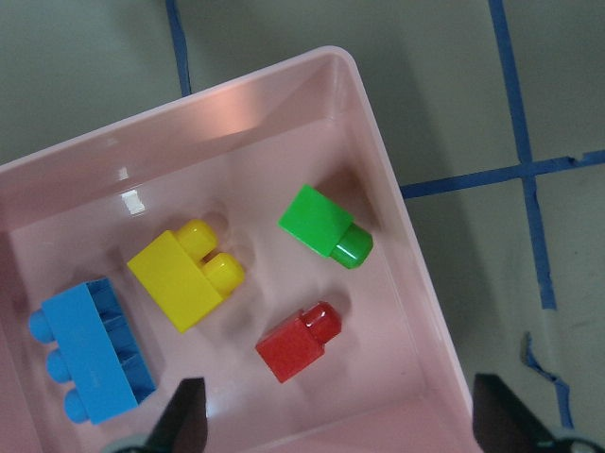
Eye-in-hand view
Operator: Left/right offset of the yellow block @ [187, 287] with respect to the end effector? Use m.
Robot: Left 0.092 m
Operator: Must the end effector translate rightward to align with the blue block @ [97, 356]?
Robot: No
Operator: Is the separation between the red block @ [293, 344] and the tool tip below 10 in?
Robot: Yes
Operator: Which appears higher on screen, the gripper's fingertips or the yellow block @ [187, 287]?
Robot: The yellow block @ [187, 287]
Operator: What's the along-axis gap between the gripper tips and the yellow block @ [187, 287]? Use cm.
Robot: ~14.0 cm
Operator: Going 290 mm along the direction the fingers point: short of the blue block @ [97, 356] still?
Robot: No
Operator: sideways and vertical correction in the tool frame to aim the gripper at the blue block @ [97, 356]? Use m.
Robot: Left 0.155 m; down 0.048 m
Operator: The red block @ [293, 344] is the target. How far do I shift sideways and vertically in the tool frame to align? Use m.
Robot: Left 0.020 m; down 0.038 m
